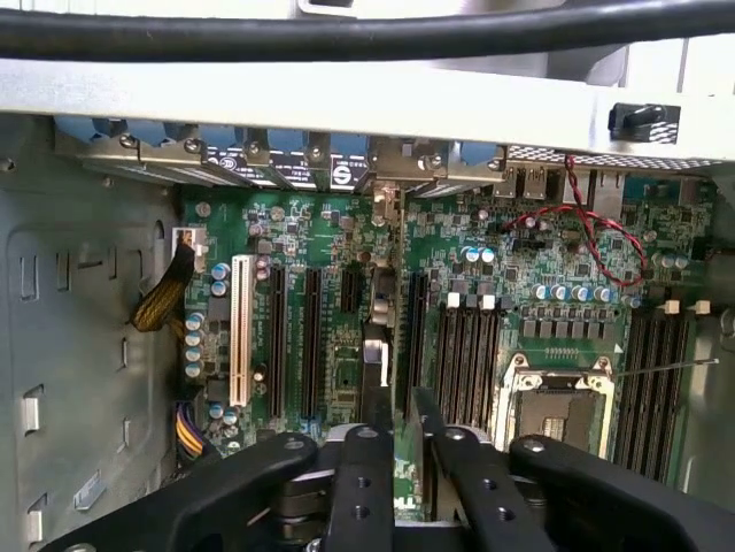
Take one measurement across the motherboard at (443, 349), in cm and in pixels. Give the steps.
Physical size ≈ 31.4 cm
Edge pixels: (182, 356), (690, 343)
Size in the image = √((690 − 182)² + (356 − 343)²) = 508 px
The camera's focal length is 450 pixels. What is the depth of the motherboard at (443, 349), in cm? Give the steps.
Distance from the camera = focal length × physical size / size in the image = 450 × 31.4 / 508 = 27.8 cm
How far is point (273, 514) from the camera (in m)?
0.097
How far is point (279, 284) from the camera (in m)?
0.260
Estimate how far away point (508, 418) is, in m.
0.284
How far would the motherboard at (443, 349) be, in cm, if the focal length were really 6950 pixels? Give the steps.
Distance from the camera = focal length × physical size / size in the image = 6950 × 31.4 / 508 = 429.6 cm
